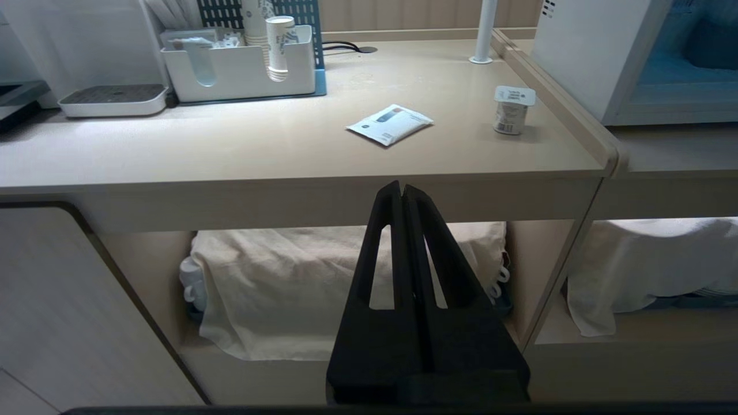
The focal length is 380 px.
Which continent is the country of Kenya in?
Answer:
Kenya is in Africa.
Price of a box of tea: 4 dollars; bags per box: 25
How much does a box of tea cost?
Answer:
4 dollars
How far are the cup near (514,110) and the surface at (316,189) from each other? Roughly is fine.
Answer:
approximately 13 inches
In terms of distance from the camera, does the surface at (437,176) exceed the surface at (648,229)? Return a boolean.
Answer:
false
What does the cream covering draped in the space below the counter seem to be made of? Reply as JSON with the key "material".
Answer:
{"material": "fabric"}
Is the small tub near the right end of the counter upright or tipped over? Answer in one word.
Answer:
Upright
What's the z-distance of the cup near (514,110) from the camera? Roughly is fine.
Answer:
approximately 24 inches
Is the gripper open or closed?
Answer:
The gripper is closed, with its two fingers together.
